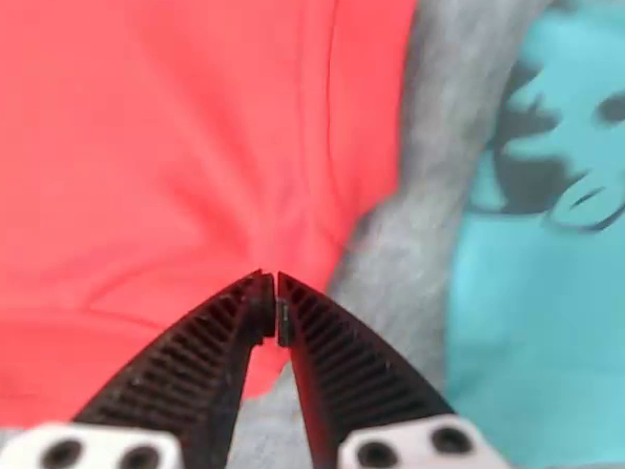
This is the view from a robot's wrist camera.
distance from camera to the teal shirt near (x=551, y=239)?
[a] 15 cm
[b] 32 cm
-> [a]
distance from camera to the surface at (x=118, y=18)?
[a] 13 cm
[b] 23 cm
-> [a]
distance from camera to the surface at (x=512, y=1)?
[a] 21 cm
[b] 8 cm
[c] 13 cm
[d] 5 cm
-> [c]
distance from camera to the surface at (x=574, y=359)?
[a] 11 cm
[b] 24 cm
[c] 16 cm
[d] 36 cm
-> [c]
